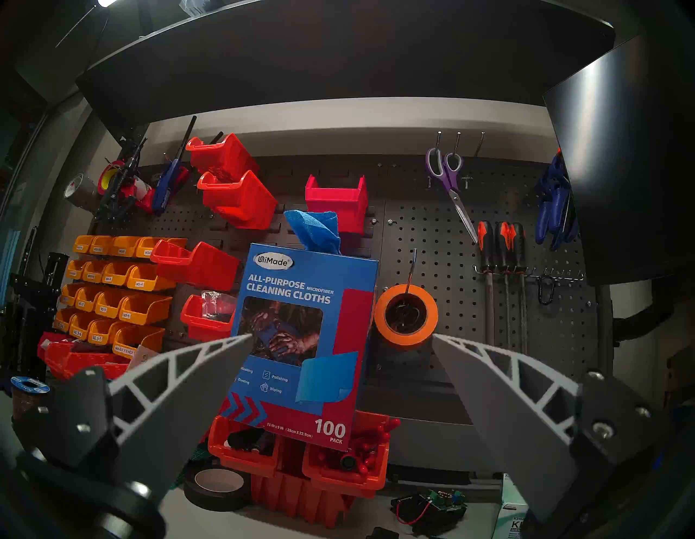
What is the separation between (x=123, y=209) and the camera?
1.847 ft

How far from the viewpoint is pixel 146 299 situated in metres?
0.581

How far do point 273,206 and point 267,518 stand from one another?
1.940 feet

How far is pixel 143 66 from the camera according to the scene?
0.575 meters

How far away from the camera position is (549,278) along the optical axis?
478mm

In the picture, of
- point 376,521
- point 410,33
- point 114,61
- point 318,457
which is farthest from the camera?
point 114,61

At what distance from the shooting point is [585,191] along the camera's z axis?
13.01 inches

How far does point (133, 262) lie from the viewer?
0.635 meters

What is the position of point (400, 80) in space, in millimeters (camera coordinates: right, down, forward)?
(145, -468, 615)

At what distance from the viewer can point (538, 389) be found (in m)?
0.064

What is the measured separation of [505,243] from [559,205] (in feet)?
0.389

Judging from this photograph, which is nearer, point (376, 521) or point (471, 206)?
point (376, 521)

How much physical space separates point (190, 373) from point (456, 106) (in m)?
0.976

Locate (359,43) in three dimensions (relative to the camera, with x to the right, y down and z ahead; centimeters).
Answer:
(3.7, -50.2, 53.1)

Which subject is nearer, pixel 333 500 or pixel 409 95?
pixel 333 500

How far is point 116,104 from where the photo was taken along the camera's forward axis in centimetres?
70.3

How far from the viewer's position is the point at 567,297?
0.467 metres

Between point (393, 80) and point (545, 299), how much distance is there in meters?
0.614

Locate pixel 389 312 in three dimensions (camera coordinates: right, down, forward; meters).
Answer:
(0.086, 0.084, 0.489)

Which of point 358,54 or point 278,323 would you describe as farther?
point 358,54

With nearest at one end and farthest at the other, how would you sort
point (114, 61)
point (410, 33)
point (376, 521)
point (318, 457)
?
1. point (318, 457)
2. point (376, 521)
3. point (410, 33)
4. point (114, 61)

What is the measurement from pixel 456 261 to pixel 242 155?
1.740ft

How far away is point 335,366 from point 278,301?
0.359 feet
